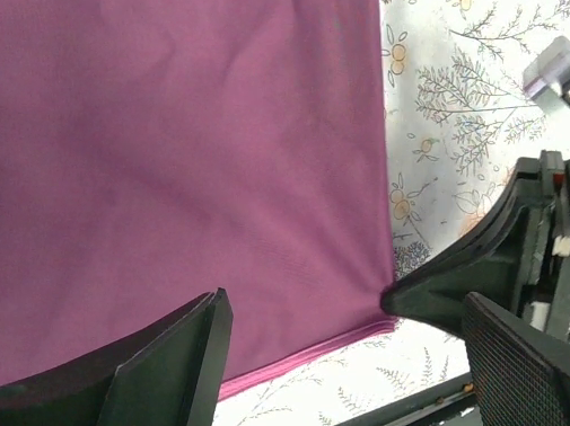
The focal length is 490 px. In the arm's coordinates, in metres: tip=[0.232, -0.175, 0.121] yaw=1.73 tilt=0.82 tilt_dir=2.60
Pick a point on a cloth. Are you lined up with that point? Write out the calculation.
Cloth: pixel (126, 109)
Spot straight below the gripper: (217, 223)
Offset right in the picture ≈ -0.035 m
Offset up in the picture ≈ 0.054 m
Picture right, in the arm's axes = (cos(yaw), sin(yaw)) = (cos(1.73), sin(1.73)) = (-0.159, 0.987)
Picture up, in the arm's axes = (-sin(yaw), cos(yaw)) = (-0.987, -0.159)
Move = offset right × picture right + offset up × picture up = -0.035 × (-0.159, 0.987) + 0.054 × (-0.987, -0.159) = (-0.048, -0.043) m
New position = tip + move = (0.232, -0.175) + (-0.048, -0.043) = (0.184, -0.218) m
Distance to move = √((-0.048)² + (-0.043)²) = 0.064 m
Lined up (within 0.02 m)? 0.064 ≥ 0.02, so no
